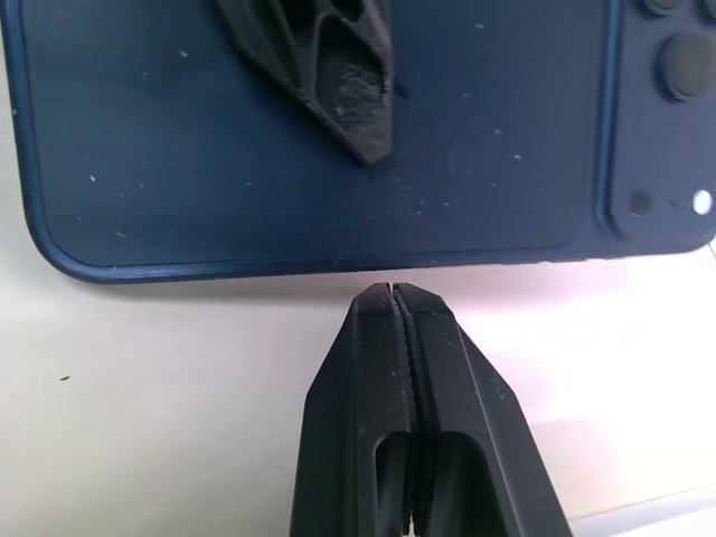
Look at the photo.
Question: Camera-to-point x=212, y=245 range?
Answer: It's roughly 88mm from the lens.

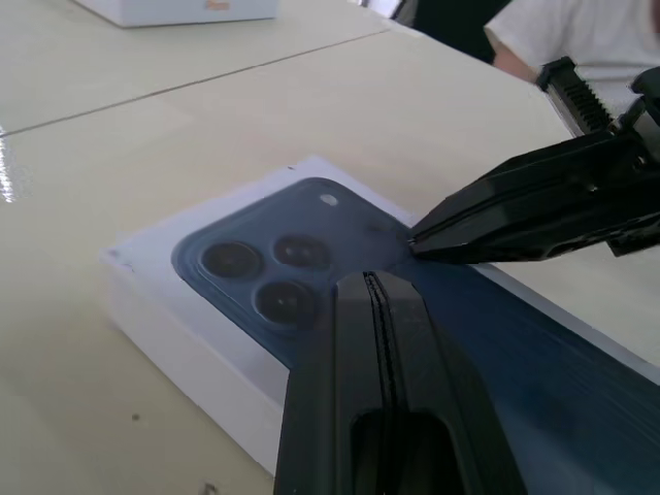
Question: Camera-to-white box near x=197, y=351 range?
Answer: It's roughly 94mm from the lens.

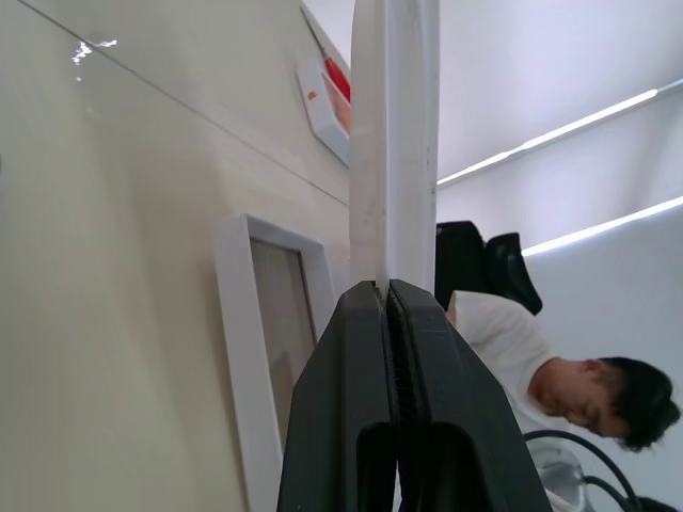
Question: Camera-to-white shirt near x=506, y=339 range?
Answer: It's roughly 1017mm from the lens.

